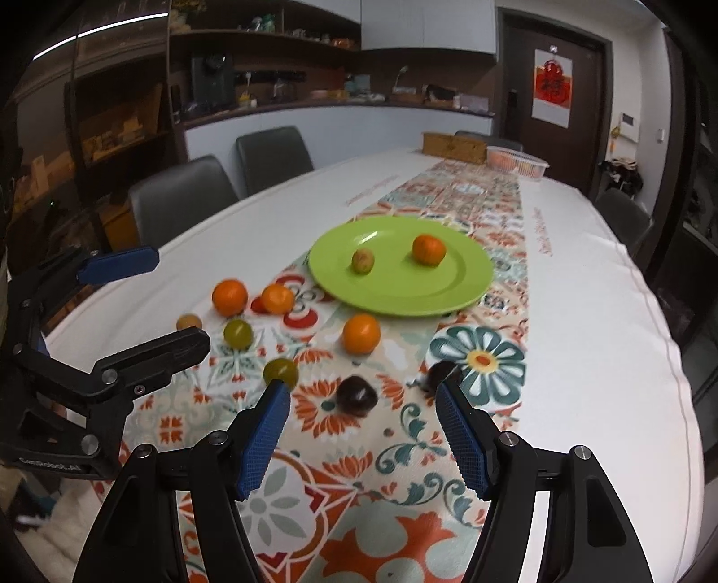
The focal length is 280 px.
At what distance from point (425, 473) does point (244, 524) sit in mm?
124

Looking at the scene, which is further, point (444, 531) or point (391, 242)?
point (391, 242)

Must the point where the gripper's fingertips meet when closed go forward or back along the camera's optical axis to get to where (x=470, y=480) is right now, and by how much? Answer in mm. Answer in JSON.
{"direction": "back", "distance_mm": 56}

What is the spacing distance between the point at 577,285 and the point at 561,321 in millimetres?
109

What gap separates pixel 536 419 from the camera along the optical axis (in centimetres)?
17.7

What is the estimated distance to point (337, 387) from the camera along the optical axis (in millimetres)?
193

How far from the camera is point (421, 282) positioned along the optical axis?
0.988 ft

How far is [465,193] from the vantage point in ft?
1.911

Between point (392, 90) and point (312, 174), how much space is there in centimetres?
180.6

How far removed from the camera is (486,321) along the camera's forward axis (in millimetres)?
262

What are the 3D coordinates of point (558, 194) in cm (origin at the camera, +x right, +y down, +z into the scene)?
(66.3, -38.9, 70.9)

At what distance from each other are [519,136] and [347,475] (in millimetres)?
2555

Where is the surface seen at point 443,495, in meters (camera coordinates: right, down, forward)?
(0.051, 0.119, 0.142)

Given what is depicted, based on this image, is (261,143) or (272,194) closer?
(272,194)

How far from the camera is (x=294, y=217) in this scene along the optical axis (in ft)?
1.534

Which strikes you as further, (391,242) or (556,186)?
(556,186)

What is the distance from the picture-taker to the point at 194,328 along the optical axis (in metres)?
0.104

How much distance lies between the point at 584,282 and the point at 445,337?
0.908 feet

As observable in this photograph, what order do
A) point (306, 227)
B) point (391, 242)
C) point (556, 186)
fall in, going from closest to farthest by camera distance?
point (391, 242) → point (306, 227) → point (556, 186)

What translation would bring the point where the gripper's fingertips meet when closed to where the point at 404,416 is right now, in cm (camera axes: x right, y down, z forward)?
(2.9, 4.2, 6.0)

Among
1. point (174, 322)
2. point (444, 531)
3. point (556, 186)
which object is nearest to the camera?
point (444, 531)

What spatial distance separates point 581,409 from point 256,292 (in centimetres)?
35.6

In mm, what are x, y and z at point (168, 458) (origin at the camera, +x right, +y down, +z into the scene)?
(-63, 48, 63)

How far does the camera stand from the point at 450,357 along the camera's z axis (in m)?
0.229

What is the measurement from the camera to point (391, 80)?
1.722 meters

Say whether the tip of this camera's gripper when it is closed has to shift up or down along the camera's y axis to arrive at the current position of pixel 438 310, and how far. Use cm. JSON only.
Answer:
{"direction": "up", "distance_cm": 3.5}

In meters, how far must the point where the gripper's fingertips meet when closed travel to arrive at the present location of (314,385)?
0.093
